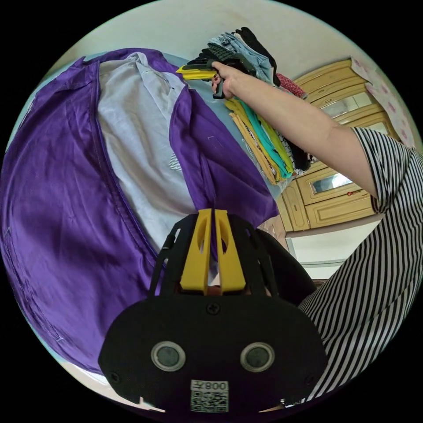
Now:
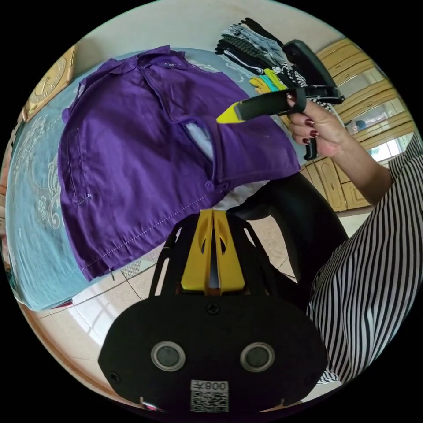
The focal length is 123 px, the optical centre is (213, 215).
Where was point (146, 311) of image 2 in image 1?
on the gripper
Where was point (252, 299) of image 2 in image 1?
on the gripper
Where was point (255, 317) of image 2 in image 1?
on the gripper
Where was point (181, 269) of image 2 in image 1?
on the gripper
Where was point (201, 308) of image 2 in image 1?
on the gripper
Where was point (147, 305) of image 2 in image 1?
on the gripper
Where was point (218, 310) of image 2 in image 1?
on the gripper
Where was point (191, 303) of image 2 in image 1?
on the gripper
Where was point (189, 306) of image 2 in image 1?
on the gripper
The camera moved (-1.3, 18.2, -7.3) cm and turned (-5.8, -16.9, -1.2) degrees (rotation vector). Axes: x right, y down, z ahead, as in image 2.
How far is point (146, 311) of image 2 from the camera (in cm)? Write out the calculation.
In image 1: it moves with the camera, so can't triangulate
Depth ≈ 4.2 cm
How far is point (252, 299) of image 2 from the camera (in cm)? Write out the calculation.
In image 1: it moves with the camera, so can't triangulate
Depth ≈ 5.0 cm
